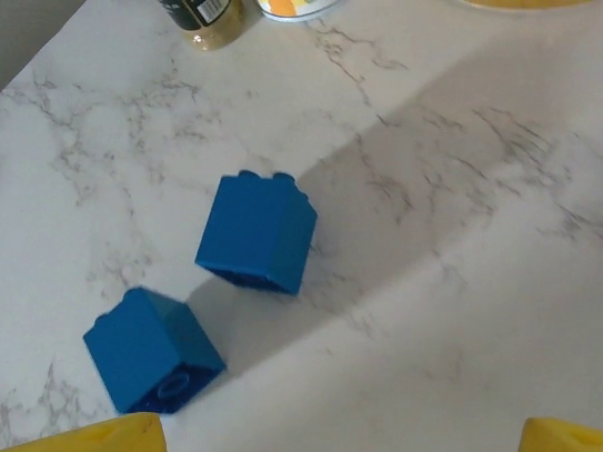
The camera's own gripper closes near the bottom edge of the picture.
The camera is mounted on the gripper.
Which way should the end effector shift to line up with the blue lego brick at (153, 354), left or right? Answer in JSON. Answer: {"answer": "left"}
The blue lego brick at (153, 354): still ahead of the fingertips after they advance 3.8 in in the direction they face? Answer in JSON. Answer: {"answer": false}
